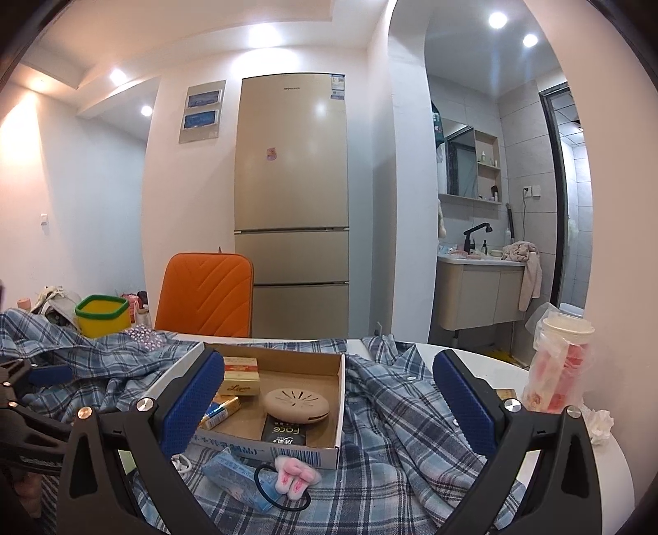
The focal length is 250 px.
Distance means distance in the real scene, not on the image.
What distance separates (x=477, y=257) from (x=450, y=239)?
313 millimetres

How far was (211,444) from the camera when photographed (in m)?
0.21

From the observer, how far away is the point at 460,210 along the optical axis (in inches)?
64.88

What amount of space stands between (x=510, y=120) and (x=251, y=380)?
2473 mm

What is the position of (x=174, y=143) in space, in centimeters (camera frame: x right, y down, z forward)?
(-112.4, -97.3, 139.0)

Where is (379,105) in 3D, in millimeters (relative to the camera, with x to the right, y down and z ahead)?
(313, -1067, 1285)

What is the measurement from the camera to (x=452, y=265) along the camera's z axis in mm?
1288

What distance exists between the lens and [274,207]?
1069 mm

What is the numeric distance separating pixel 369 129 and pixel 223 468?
6.034 feet

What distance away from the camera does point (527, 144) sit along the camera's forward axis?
131.1cm

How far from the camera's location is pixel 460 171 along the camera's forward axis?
158.2 centimetres

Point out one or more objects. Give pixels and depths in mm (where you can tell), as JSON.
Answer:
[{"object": "shallow cardboard box", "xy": [340, 395], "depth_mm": 282}, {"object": "orange chair", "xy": [210, 292], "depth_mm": 591}, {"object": "pink bunny hair tie", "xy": [294, 480]}, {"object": "crumpled tissue", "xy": [598, 424]}, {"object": "blue mask packet", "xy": [235, 478], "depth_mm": 157}, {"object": "white table", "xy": [494, 366], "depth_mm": 377}]

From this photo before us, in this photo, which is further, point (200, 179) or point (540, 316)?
point (200, 179)

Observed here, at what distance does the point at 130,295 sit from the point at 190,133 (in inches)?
81.27

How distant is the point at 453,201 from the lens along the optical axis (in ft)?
5.36

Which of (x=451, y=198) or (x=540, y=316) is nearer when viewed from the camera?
(x=540, y=316)

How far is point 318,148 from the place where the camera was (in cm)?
103.8

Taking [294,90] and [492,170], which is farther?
[492,170]
